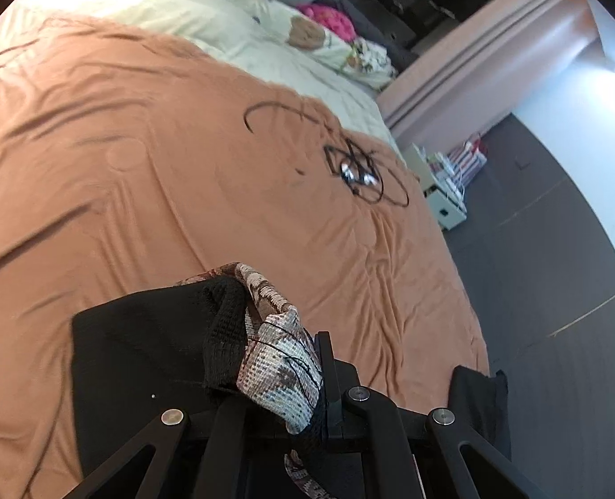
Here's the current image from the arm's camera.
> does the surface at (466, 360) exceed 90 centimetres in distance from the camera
no
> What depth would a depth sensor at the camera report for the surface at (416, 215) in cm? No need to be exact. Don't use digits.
sixty-three centimetres
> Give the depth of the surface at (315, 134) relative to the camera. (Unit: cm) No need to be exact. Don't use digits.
fifty-three centimetres
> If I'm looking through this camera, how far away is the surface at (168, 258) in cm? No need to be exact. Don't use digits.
twenty-four centimetres
